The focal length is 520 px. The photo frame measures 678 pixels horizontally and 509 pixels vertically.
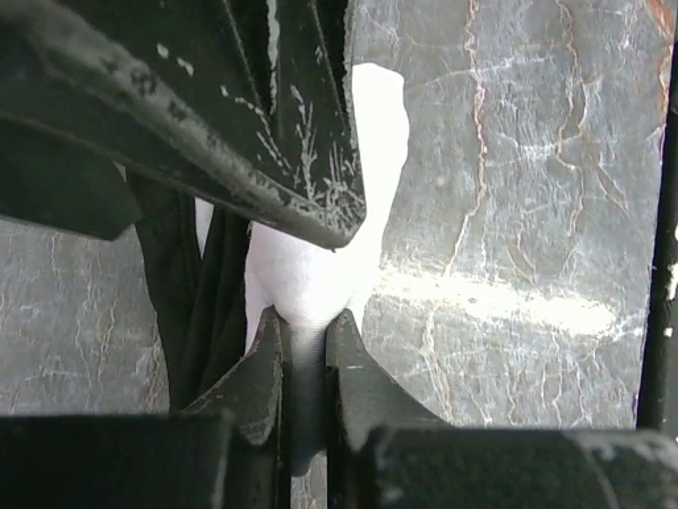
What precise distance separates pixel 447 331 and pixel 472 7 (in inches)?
4.94

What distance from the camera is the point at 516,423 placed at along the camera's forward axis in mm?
172

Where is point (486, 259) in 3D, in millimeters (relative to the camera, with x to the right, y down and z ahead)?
(51, 2, 183)

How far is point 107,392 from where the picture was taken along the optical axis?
0.168 metres

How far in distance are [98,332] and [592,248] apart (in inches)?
6.85

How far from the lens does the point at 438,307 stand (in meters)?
0.178

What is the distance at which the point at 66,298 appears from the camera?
0.173m

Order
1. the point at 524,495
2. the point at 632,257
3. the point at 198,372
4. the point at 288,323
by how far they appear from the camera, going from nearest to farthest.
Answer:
the point at 524,495 → the point at 288,323 → the point at 198,372 → the point at 632,257

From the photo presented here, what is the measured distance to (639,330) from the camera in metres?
0.180

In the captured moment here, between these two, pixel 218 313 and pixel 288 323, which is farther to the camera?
pixel 218 313

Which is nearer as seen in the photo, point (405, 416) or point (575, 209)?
point (405, 416)

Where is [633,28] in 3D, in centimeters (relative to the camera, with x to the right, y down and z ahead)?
(11.4, -8.8, 20.3)

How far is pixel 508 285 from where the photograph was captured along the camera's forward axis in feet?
0.594

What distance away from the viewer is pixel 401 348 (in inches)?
6.90

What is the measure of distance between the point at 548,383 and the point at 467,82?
0.367ft

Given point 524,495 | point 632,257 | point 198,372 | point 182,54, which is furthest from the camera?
point 632,257

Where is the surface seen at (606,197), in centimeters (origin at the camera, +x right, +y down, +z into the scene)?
(9.6, -2.1, 18.9)

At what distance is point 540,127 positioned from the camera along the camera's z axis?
0.634 feet

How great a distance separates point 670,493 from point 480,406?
0.484 feet

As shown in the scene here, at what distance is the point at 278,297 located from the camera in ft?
0.420

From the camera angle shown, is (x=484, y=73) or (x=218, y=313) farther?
(x=484, y=73)

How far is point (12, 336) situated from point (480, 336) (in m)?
0.159

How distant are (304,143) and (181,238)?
0.348 feet
